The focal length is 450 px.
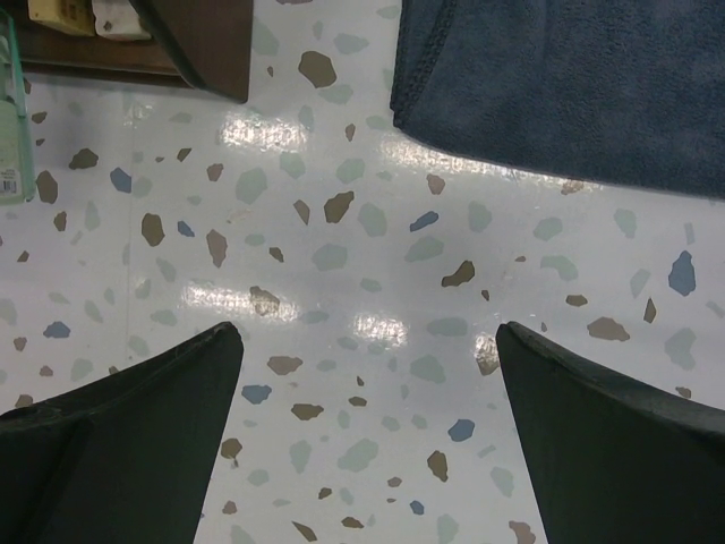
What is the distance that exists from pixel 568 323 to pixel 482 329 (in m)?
0.044

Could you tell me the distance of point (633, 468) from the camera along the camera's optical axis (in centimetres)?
7.3

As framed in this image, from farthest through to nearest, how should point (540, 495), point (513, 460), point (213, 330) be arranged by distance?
point (513, 460) > point (213, 330) > point (540, 495)

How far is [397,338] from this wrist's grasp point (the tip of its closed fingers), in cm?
10.0

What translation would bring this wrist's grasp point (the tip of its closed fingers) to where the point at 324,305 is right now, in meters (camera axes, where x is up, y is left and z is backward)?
(0.003, 0.025, -0.100)

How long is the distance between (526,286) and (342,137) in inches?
4.83

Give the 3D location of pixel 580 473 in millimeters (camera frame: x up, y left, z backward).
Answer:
(-40, -43, -91)

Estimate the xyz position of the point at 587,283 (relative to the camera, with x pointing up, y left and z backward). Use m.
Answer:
(-0.003, -0.110, -0.227)

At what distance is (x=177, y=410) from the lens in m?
0.102

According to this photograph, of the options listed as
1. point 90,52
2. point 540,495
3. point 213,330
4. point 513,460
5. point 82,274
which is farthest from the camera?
point 82,274

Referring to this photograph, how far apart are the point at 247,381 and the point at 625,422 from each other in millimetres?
226

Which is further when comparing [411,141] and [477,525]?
[477,525]

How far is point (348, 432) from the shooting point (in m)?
0.261

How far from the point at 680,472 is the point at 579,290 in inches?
7.04

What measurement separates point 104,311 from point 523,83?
10.50 inches

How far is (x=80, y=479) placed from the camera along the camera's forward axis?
0.225 ft

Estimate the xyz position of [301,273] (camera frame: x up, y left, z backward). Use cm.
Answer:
(0.3, 3.9, -24.8)

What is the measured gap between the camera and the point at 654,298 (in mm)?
223

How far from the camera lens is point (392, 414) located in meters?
0.255

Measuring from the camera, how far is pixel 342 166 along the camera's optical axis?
0.235 meters

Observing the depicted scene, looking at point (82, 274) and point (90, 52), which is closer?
point (90, 52)

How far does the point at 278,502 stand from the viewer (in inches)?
10.88

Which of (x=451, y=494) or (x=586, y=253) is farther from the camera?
(x=451, y=494)

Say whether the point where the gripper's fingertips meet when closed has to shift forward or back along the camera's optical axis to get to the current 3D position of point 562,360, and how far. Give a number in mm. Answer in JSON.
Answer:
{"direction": "back", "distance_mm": 44}

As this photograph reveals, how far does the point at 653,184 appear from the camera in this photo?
20.3 cm

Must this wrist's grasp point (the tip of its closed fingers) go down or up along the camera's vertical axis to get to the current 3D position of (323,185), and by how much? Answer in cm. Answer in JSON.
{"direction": "up", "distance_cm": 6.8}
